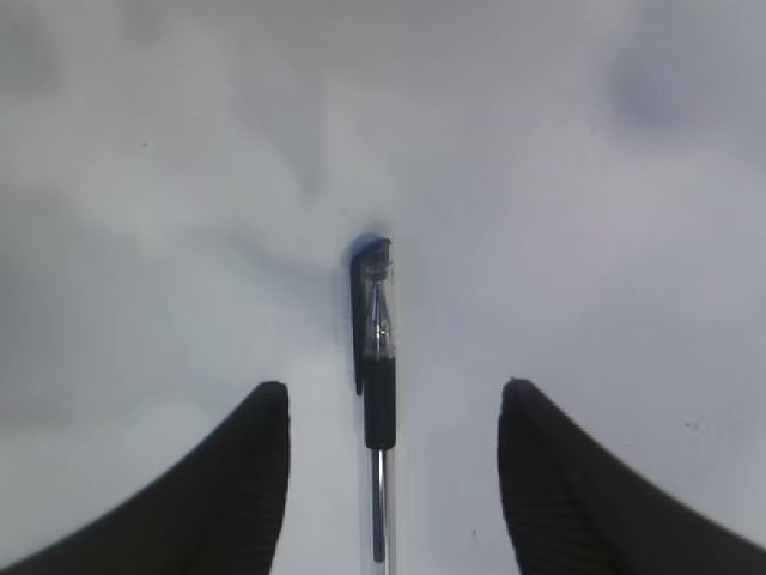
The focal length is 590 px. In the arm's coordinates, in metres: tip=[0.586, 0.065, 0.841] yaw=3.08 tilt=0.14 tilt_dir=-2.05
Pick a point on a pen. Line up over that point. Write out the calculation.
Pen: pixel (371, 264)
Going straight down, the gripper lands at: (380, 325)
Gap right in the image ≈ -0.003 m
Gap up in the image ≈ 0.019 m
Image right, in the arm's axes = (cos(yaw), sin(yaw)) = (cos(3.08), sin(3.08)) = (-0.998, 0.062)
Image up, in the arm's axes = (-sin(yaw), cos(yaw)) = (-0.062, -0.998)
Move = gap right × image right + gap up × image up = -0.003 × (-0.998, 0.062) + 0.019 × (-0.062, -0.998) = (0.002, -0.019) m
Goal = tip + move = (0.586, 0.065) + (0.002, -0.019) = (0.588, 0.046) m
Distance to move = √(0.002² + (-0.019)²) = 0.019 m
Lined up before the move (within 0.02 m)? 0.019 < 0.02, so yes
